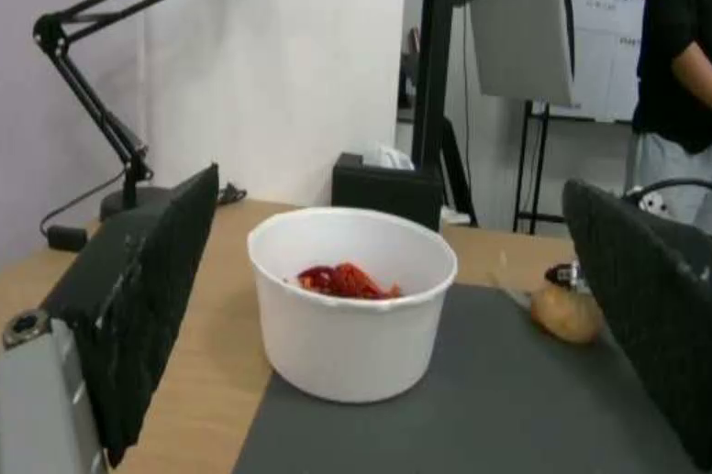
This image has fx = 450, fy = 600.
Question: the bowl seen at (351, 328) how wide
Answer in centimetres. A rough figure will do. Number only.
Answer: 18

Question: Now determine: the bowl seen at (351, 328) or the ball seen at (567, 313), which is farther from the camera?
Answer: ball

